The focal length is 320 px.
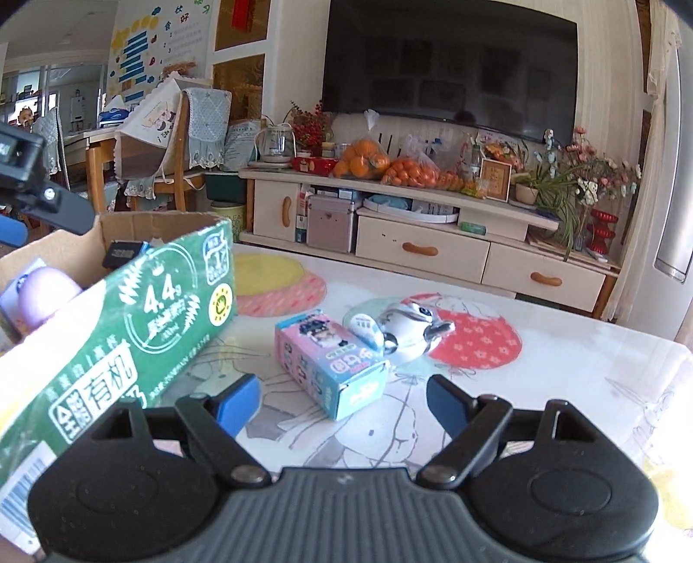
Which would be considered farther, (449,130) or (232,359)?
(449,130)

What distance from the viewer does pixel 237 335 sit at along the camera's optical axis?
0.916 ft

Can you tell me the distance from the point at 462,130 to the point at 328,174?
61.8 cm

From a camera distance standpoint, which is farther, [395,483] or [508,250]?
[508,250]

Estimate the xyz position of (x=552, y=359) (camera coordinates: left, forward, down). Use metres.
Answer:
(-0.202, 0.268, 0.054)

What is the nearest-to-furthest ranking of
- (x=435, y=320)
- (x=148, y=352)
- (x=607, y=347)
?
(x=148, y=352) < (x=435, y=320) < (x=607, y=347)

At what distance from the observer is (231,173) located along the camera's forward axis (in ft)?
4.567

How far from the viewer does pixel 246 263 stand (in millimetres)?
413

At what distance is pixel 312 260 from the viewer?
43.7 centimetres

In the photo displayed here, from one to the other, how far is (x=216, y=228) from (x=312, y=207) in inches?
42.98

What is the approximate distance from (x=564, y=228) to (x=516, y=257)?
0.246 m

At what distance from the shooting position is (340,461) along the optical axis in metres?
0.176

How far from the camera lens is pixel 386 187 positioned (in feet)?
3.759

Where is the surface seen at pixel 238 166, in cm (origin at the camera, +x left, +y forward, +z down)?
(54.4, 143.5, -68.8)

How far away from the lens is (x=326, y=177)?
3.955ft

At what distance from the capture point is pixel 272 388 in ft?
0.741

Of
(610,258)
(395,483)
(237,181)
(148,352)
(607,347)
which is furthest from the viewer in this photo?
(237,181)

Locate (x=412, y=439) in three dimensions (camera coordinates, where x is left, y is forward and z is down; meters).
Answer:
(-0.042, 0.193, 0.087)

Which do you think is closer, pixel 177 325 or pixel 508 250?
pixel 177 325

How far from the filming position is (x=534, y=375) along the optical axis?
0.813ft

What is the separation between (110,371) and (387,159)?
119.2 cm

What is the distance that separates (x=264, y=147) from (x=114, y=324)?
1394 millimetres

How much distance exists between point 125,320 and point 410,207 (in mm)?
1242
